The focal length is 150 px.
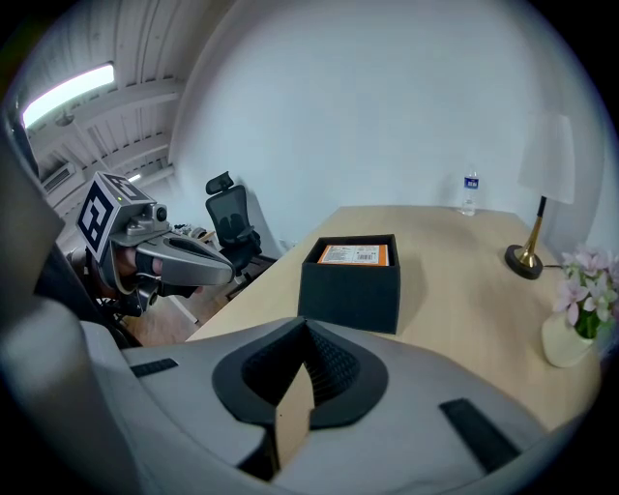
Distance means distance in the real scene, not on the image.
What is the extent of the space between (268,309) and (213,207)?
4.726ft

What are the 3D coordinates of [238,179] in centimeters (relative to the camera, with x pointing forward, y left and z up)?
(138.1, 73.7, 68.4)

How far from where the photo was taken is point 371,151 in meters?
0.641

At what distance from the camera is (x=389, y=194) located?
70.3cm

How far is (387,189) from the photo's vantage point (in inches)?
27.33

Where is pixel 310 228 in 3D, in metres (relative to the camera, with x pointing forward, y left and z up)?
(1.183, -0.019, 0.127)

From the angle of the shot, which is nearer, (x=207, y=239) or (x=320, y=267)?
(x=320, y=267)

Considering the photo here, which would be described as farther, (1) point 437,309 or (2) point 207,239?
(2) point 207,239

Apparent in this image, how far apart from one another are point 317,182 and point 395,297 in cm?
87.1

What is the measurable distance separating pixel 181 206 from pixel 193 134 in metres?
2.213

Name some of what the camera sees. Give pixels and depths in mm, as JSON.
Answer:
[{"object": "container", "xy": [350, 284], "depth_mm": 262}]

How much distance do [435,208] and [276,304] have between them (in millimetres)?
798

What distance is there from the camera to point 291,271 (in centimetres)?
46.4

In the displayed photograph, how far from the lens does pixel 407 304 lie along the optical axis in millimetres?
255

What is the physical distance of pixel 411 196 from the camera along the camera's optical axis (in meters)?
0.637

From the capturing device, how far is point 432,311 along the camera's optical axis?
0.717 feet

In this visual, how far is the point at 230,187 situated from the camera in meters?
1.420

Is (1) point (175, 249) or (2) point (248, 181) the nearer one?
(1) point (175, 249)
